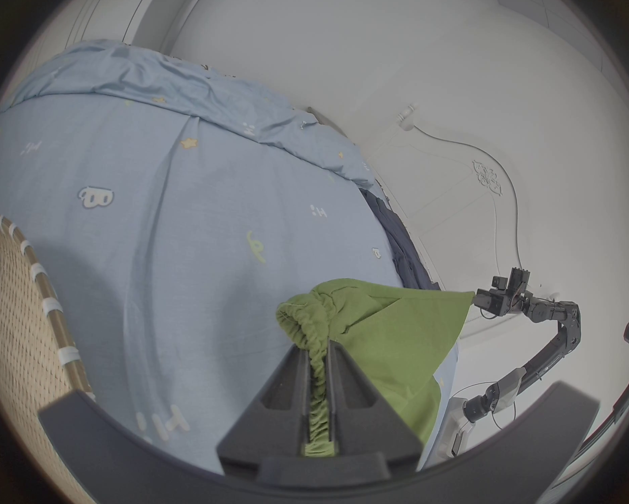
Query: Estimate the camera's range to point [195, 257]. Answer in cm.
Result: 17.8 cm
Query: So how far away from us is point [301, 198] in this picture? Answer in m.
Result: 0.383 m
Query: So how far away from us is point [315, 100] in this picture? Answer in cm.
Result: 117.0 cm
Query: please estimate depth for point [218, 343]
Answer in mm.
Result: 152 mm
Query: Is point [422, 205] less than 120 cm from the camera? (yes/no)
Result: Yes
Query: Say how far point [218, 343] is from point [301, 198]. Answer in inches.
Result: 12.6 in
